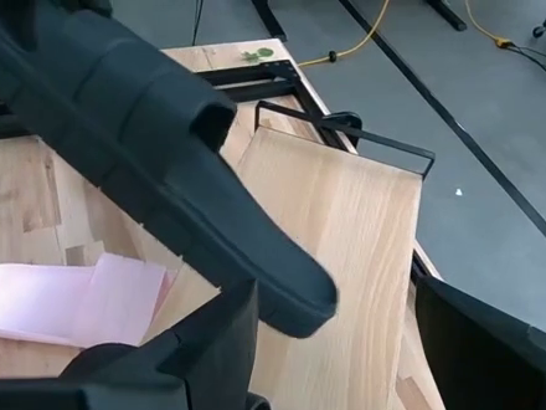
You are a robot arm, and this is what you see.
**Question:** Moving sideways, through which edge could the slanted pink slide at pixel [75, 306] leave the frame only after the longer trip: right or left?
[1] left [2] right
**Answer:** [2] right

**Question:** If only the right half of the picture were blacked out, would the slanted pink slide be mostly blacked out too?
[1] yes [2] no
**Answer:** [2] no

